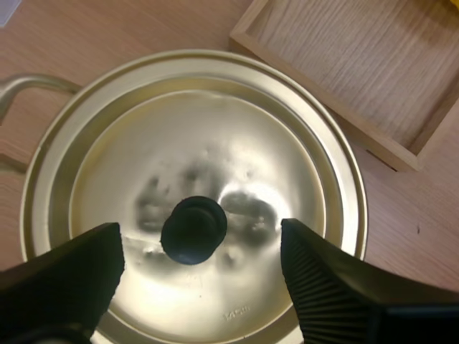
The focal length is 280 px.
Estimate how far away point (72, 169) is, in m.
0.135
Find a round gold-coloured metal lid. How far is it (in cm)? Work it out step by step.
Location: (176, 125)
Edges: (24, 196), (364, 197)
Size in pixels = sqrt((364 - 24)^2 + (197 - 196)^2) = 340 px
Actual size: about 16.5 cm
Distance from the camera = focal length * actual size / size in pixels = 280 * 16.5 / 340 = 13.6 cm
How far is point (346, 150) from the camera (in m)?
0.139
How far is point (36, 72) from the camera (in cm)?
20.5
